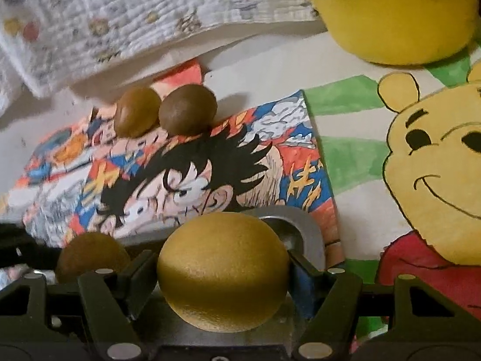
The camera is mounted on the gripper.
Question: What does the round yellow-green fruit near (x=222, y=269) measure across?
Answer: roughly 2in

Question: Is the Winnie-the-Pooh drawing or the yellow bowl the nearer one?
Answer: the Winnie-the-Pooh drawing

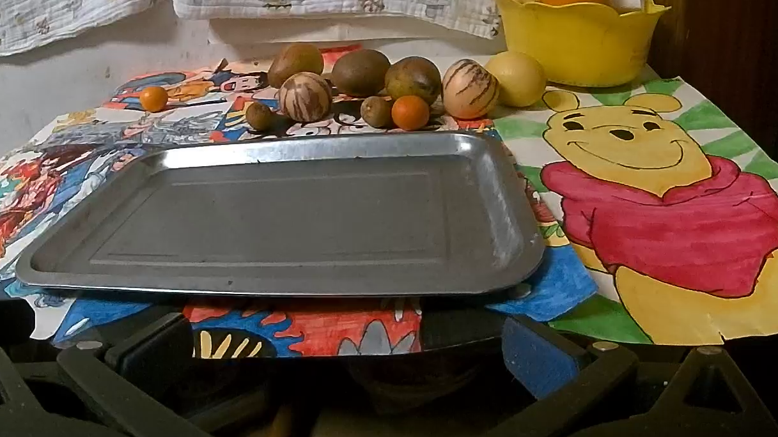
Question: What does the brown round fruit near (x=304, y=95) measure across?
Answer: roughly 2in

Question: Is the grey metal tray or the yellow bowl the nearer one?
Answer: the grey metal tray

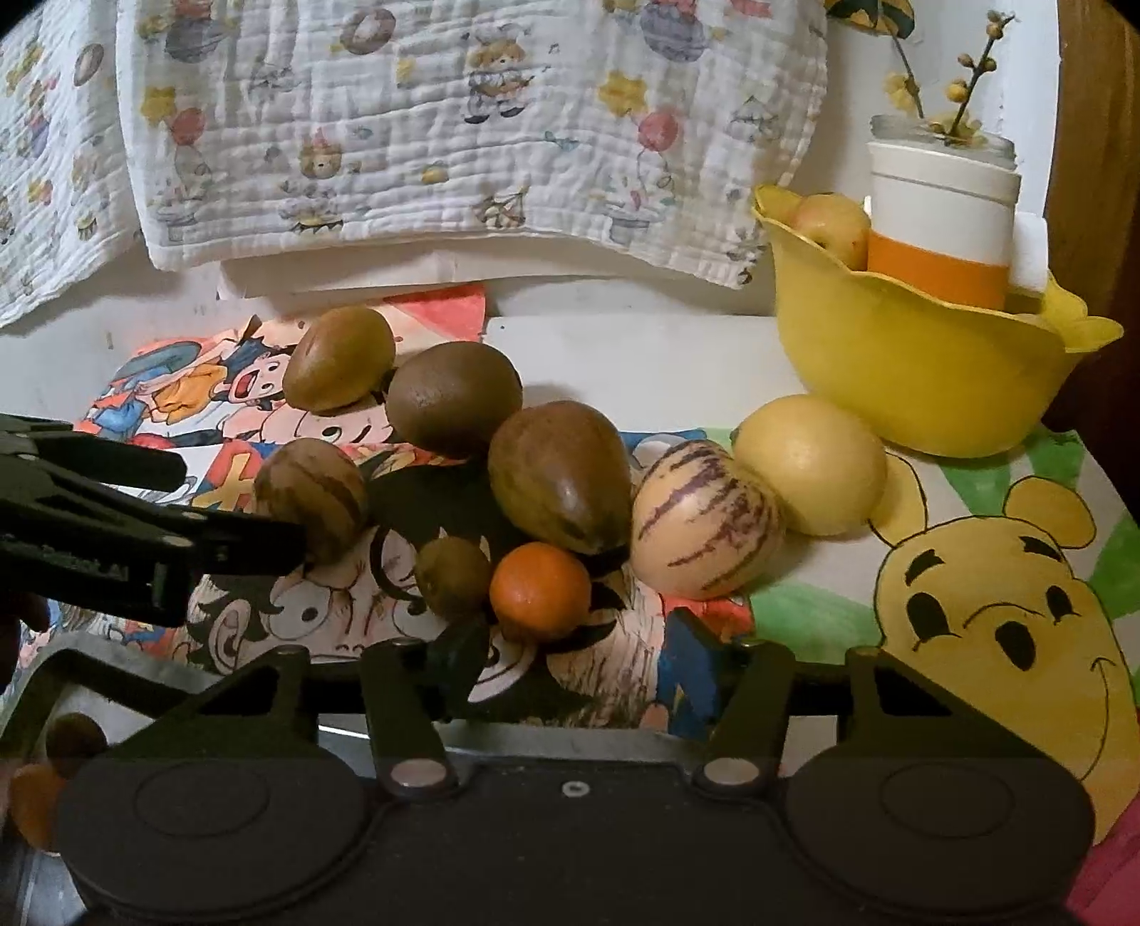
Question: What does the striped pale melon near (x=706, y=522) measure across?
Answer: roughly 2in

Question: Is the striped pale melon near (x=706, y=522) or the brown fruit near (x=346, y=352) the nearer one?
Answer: the striped pale melon

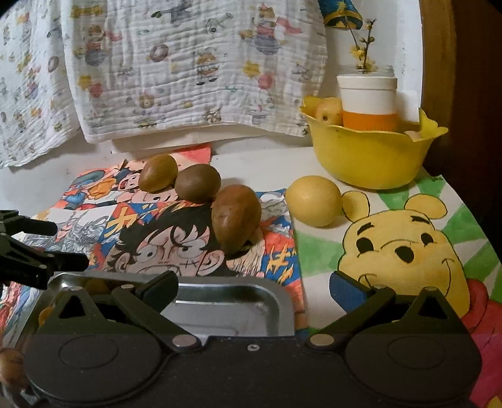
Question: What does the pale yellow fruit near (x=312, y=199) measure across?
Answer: roughly 2in

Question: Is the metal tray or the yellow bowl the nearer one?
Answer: the metal tray

